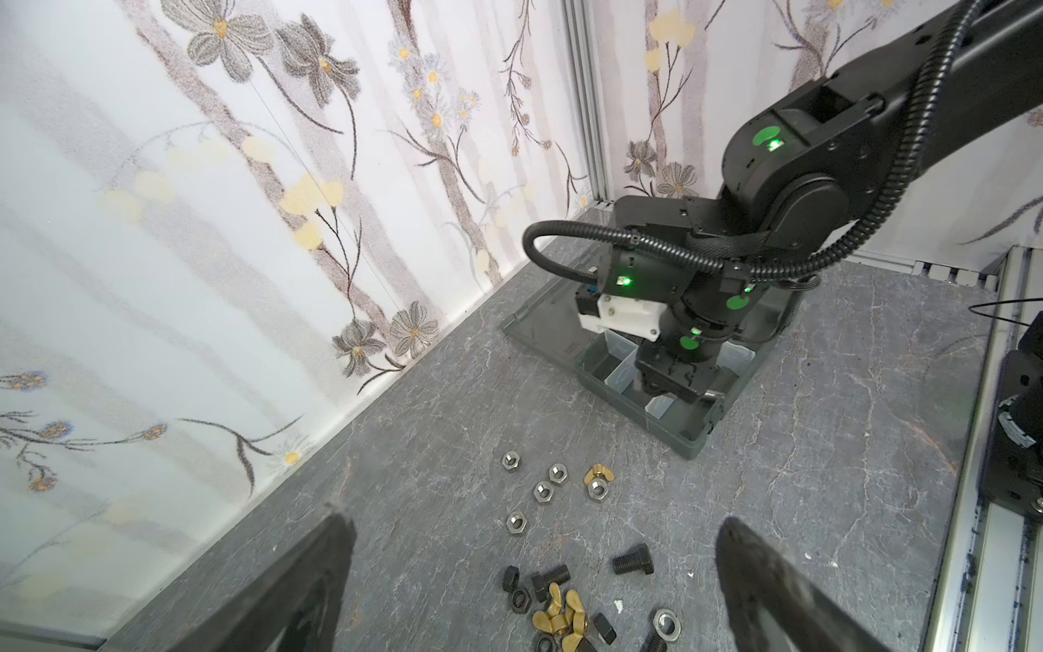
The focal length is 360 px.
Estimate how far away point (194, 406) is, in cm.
50.5
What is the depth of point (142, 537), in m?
0.50
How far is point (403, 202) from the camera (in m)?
0.62
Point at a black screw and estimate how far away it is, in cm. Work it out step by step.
Pixel: (635, 560)
Edges: (612, 567), (651, 557)
Span in pixels = sqrt((651 - 612)^2 + (567 - 557)^2) = 40 px
True span: about 4.2 cm
Distance = focal length * true span / span in pixels = 360 * 4.2 / 40 = 37.8 cm
